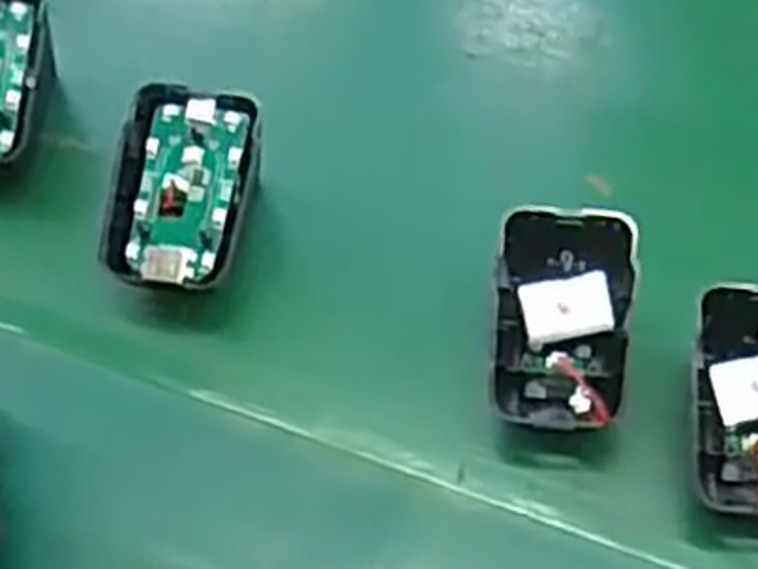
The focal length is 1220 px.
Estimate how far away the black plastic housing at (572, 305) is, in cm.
39.4
